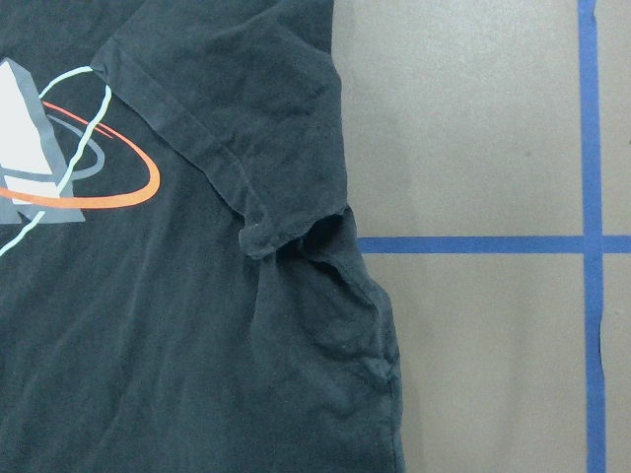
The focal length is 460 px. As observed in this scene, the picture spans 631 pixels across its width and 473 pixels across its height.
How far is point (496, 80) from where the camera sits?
266mm

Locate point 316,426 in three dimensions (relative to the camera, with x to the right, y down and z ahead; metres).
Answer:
(0.000, 0.111, 0.264)

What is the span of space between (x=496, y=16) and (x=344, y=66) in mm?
93

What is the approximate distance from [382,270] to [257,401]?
0.107m

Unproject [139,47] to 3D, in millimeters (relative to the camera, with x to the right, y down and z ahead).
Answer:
(-113, -120, 291)

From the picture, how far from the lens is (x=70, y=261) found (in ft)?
0.978

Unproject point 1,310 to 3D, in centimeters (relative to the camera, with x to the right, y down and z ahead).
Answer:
(-21.0, 5.1, 30.3)

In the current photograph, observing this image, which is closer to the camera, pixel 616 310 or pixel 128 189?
pixel 616 310

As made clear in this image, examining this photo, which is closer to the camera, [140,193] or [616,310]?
[616,310]

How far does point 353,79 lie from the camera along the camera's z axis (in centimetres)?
27.9

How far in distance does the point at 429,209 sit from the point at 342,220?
0.052 meters

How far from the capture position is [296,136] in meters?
0.253

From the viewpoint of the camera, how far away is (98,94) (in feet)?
0.988

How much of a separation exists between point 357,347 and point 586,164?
16.5 centimetres

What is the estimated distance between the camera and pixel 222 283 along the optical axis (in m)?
0.278

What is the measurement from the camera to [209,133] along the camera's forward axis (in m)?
0.279

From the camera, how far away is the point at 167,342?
28.1 cm

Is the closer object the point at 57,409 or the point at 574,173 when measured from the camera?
the point at 574,173

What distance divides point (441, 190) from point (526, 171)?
0.160 ft

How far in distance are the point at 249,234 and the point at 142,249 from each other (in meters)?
0.085

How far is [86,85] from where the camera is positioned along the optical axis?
0.993 ft
